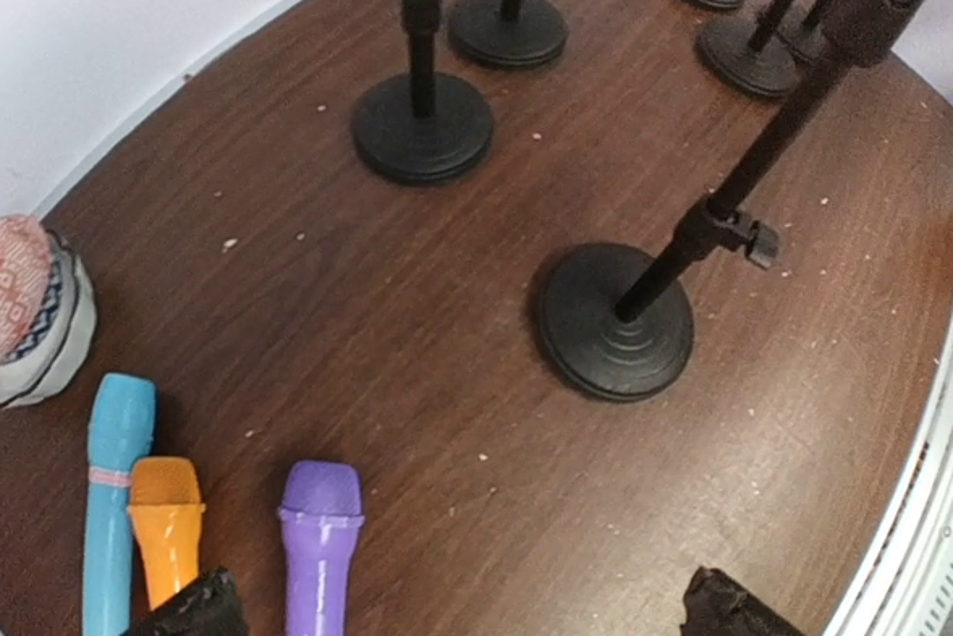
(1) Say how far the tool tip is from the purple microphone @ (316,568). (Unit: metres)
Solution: 0.213 metres
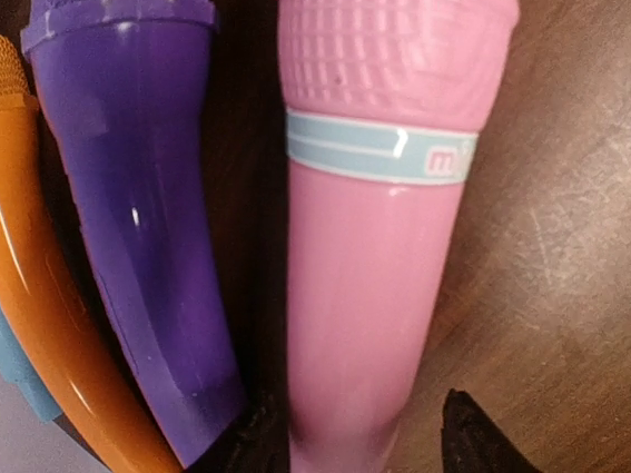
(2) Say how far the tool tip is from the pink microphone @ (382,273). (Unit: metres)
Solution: 0.052 metres
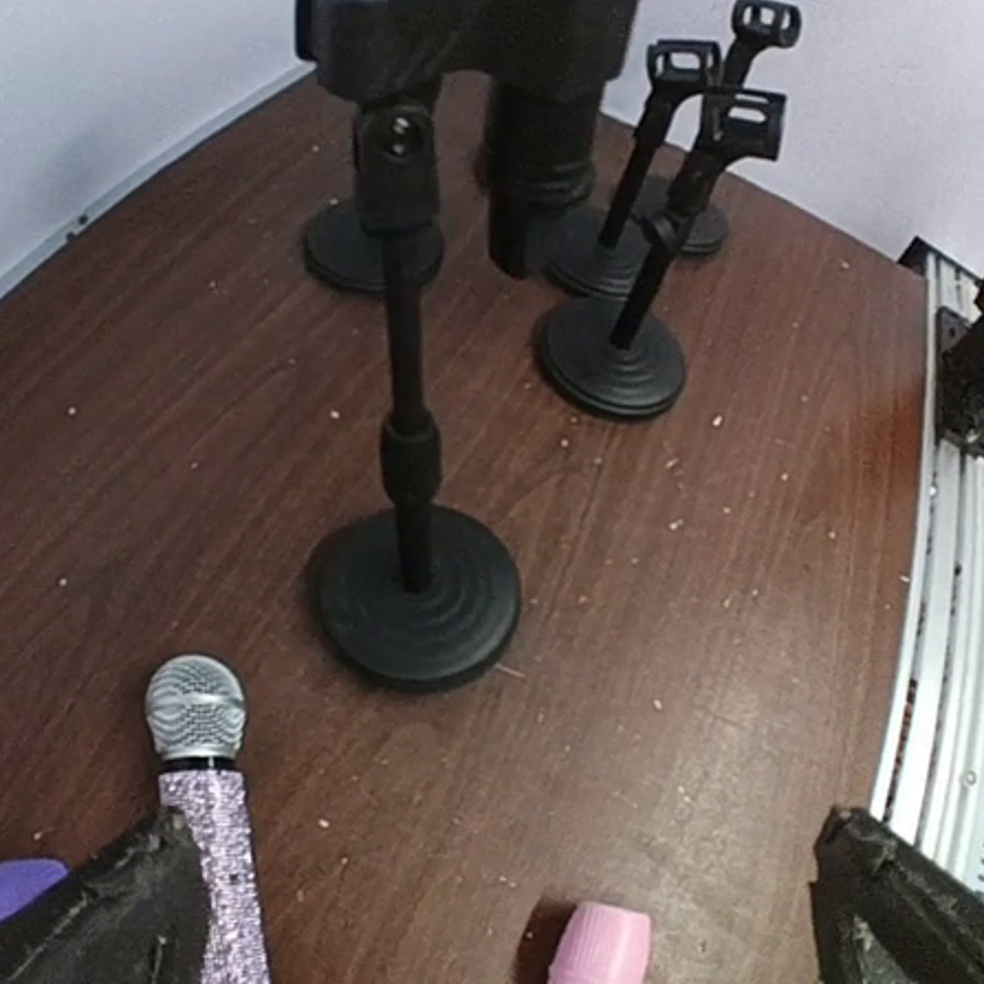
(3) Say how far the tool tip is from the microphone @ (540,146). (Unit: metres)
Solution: 0.174 metres
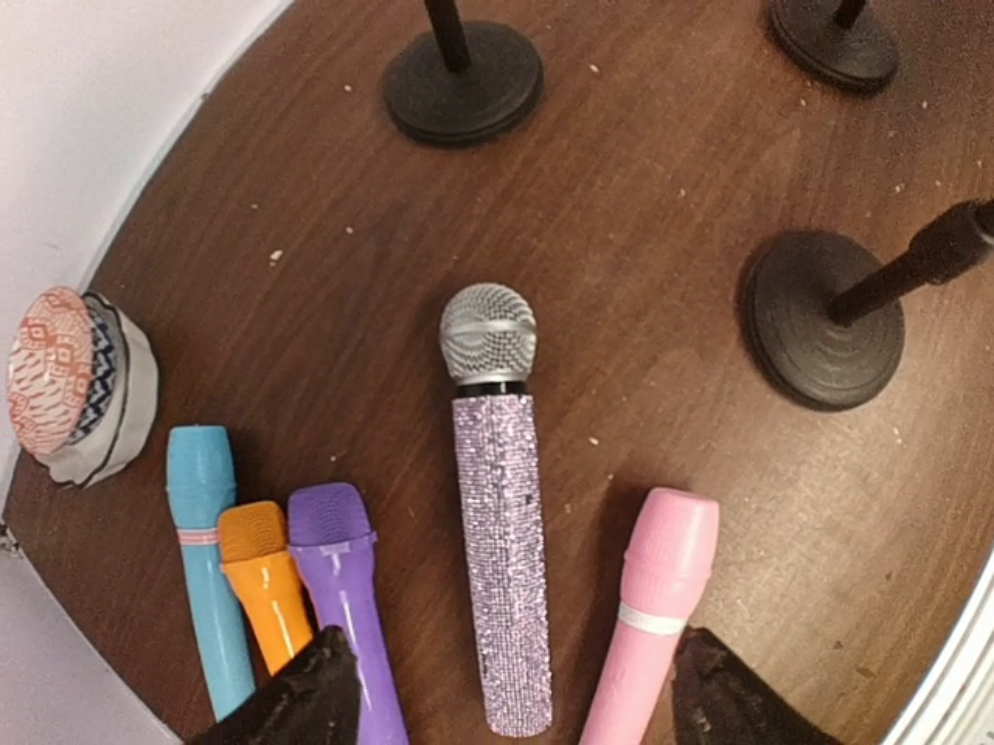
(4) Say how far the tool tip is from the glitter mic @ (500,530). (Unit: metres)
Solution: 0.150 metres
